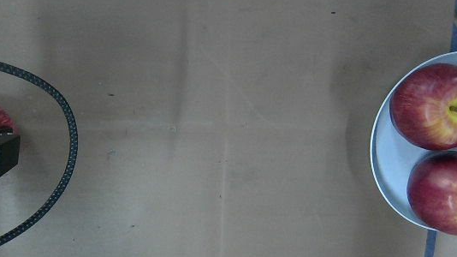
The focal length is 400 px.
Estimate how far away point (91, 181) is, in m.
0.422
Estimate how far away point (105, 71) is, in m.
0.404
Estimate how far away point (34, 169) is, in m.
0.420
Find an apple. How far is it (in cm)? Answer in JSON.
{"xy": [432, 105], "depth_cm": 34.2}
